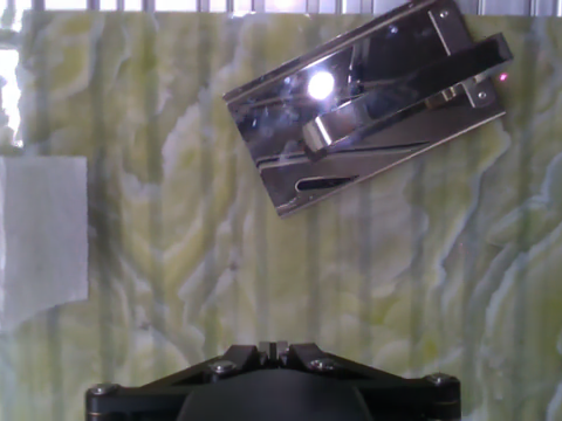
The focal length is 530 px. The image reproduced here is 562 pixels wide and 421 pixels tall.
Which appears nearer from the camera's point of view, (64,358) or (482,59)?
(482,59)

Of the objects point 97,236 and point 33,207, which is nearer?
point 33,207

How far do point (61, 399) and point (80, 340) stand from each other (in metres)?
0.05

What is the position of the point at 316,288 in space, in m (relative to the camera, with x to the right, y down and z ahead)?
(0.027, 0.060, 0.406)

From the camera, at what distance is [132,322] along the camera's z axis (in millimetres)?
407

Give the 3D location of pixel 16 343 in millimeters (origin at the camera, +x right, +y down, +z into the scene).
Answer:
(-201, 101, 407)

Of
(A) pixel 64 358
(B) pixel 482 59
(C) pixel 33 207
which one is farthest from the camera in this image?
(A) pixel 64 358

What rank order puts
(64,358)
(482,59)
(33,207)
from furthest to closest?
1. (64,358)
2. (33,207)
3. (482,59)

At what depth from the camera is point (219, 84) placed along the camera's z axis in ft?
1.27

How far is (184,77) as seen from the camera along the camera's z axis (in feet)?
1.27

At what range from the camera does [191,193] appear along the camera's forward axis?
39.7 centimetres

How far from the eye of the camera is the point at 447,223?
0.40 meters

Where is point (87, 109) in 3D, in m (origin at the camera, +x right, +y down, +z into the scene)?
(-0.142, -0.074, 0.389)

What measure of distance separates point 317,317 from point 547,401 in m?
0.19

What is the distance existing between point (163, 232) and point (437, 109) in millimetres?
222

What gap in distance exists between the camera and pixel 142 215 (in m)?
0.40

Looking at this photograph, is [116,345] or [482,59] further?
[116,345]

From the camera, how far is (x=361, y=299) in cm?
40.7

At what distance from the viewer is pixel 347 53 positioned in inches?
15.06

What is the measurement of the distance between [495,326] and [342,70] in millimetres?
228

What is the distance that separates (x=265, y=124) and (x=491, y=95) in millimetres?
163

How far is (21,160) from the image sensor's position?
33.7 cm

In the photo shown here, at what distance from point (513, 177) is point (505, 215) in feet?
0.10
